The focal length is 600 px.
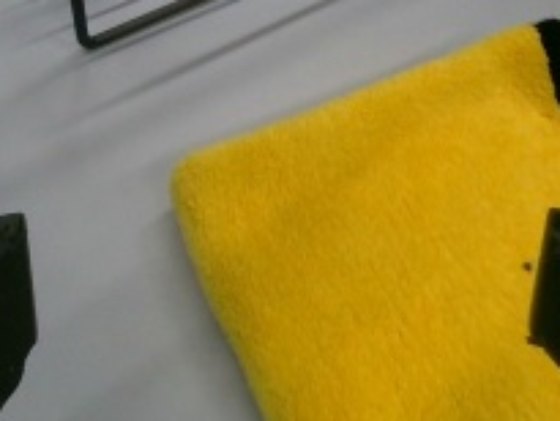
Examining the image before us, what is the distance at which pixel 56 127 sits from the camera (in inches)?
7.46

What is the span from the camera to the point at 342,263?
17.0cm

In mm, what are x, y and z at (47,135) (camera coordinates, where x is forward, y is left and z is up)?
(187, 76, 25)

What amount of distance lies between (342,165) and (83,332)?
0.295 ft

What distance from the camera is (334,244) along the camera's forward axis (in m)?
0.172

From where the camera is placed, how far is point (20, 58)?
7.87 inches

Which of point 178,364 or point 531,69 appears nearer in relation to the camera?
point 178,364

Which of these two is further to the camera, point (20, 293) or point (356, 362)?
point (356, 362)

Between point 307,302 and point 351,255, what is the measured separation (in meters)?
0.020

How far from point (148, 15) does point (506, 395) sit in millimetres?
173

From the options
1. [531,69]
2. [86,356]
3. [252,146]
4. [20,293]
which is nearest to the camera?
[20,293]

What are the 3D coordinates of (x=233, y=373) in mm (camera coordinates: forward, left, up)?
(162, 13, -45)

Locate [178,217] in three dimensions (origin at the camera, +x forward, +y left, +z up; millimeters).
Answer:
(169, 29, -2)

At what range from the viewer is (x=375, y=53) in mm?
236

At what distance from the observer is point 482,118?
0.204 metres

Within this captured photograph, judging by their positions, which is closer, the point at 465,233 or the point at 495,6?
the point at 465,233

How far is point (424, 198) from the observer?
186mm

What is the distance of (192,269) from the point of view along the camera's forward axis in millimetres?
175

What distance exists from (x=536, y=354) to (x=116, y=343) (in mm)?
115

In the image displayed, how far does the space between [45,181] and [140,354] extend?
63 millimetres

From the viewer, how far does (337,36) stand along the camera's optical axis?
0.776 feet

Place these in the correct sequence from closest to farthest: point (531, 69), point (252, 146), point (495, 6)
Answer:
point (252, 146), point (531, 69), point (495, 6)

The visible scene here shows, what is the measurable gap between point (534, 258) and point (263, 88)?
10.5 centimetres
